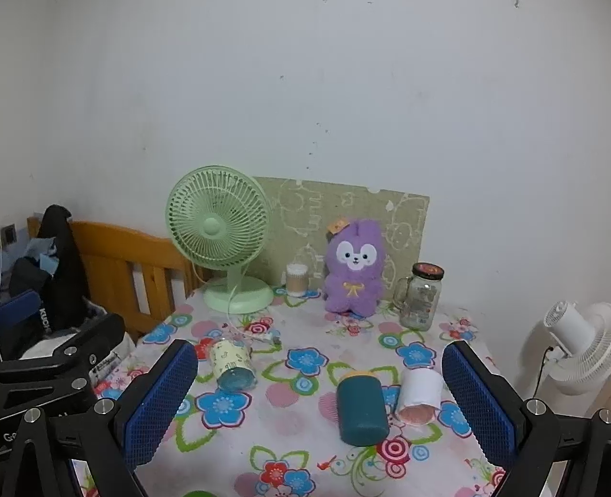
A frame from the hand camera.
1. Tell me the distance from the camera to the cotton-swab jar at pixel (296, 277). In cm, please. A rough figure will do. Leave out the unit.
73
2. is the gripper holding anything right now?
no, its jaws are open and empty.
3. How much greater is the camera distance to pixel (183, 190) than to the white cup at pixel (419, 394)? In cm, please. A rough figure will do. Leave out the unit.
19
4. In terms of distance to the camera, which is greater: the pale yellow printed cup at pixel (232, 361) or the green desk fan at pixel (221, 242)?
green desk fan
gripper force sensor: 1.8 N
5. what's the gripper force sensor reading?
it's reading 1.8 N.
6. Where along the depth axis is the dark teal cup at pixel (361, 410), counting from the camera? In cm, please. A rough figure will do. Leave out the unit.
34
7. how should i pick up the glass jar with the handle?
grip it gently and keep it upright
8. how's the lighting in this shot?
a bit dim, but clear enough
